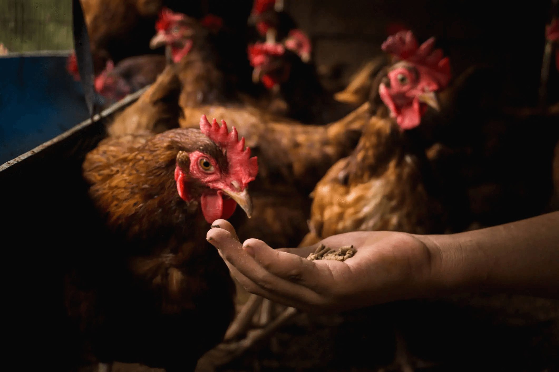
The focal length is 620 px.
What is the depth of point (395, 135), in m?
0.604
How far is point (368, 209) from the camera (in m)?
0.586
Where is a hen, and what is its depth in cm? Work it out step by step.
Pixel: (259, 129)
Edge pixels: (158, 38), (312, 185)
Span in the image = sqrt((312 - 158)**2 + (185 - 38)**2) = 213 px
Real span ~ 24.0 cm
Depth = focal length * real span / span in the image = 620 * 24.0 / 213 = 69.9 cm
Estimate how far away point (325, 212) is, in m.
0.618
